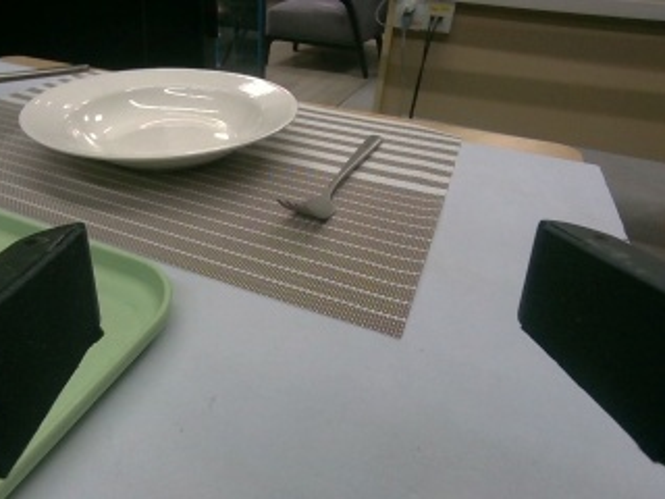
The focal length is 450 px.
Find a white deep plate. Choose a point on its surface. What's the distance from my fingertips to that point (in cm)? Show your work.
Where the fingertips would meet: pixel (311, 275), depth ≈ 11.2 cm
White deep plate: pixel (140, 119), depth ≈ 40.7 cm
Forward = object depth − fingertip depth = 40.7 − 11.2 = 29.5 cm
Right of the fingertips ≈ -13.1 cm
Down from the fingertips ≈ -12.3 cm
Straight-line distance = √(forward² + right² + down²) = √(29.5² + (-13.1)² + (-12.3)²) = 34.5 cm
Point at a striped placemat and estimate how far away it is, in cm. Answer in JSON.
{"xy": [198, 217], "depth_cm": 29.2}
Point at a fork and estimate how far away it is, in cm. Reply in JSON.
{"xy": [316, 206], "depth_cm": 30.1}
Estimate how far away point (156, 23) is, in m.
1.376
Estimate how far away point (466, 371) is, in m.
0.194
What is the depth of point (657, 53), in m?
1.216
